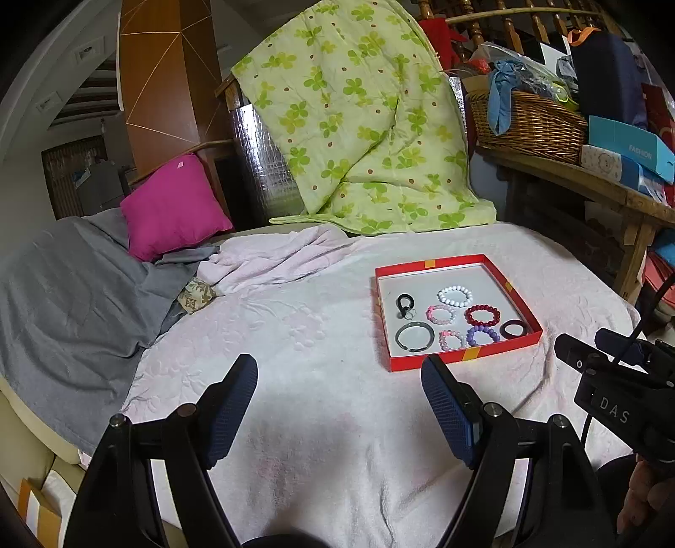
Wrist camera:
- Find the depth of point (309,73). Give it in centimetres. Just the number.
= 77.9
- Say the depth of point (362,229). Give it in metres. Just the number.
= 0.836
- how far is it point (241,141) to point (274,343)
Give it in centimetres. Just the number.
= 96.8
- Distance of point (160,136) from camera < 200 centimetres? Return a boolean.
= True
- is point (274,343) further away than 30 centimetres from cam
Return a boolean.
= True
